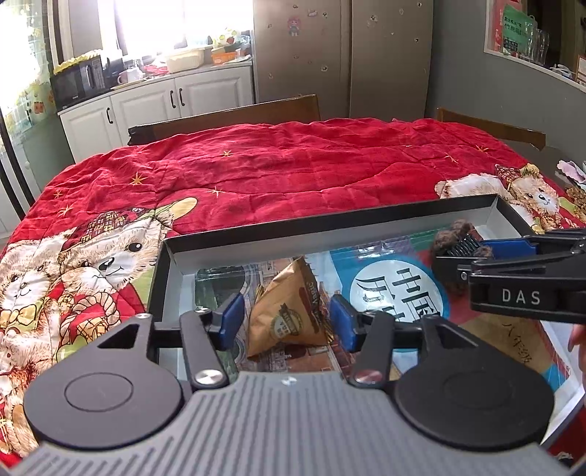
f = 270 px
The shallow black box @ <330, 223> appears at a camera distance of 0.209 m.
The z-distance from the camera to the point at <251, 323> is 0.143 m.
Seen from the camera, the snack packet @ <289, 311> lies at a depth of 0.140 m.
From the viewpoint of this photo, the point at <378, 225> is 0.217 m away.
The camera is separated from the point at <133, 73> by 1.304 m.
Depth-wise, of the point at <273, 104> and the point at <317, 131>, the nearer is the point at <317, 131>.
